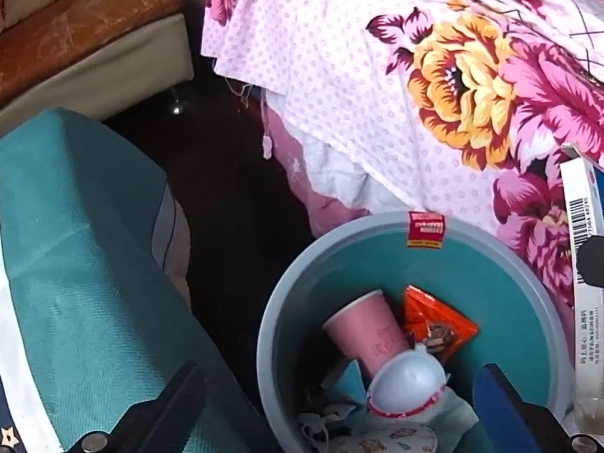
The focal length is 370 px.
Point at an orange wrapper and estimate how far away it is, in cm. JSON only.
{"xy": [432, 323], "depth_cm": 35.3}
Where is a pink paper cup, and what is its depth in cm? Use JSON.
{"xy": [365, 331], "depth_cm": 33.6}
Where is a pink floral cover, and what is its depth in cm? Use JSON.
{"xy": [449, 56], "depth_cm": 24.8}
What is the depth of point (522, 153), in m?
0.233
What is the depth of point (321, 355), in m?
0.360
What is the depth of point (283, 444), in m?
0.205
